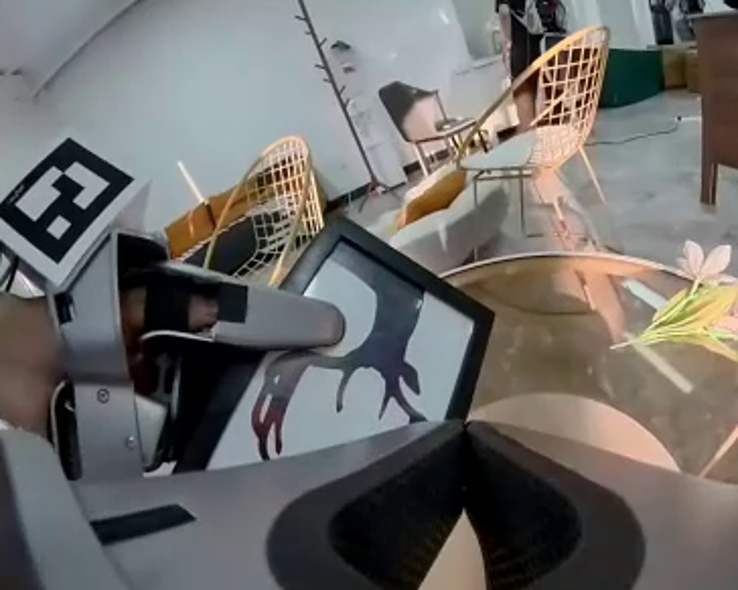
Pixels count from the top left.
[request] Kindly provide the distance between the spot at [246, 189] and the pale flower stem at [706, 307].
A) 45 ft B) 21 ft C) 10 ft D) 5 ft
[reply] C) 10 ft
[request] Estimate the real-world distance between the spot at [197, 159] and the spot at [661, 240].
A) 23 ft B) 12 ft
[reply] B) 12 ft
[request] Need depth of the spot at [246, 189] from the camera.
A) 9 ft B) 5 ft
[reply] A) 9 ft
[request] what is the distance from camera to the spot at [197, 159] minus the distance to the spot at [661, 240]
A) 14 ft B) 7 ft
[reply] B) 7 ft
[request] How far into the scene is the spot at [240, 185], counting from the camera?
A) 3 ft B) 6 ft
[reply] A) 3 ft
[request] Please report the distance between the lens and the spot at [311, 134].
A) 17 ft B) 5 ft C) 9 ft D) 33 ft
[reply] C) 9 ft
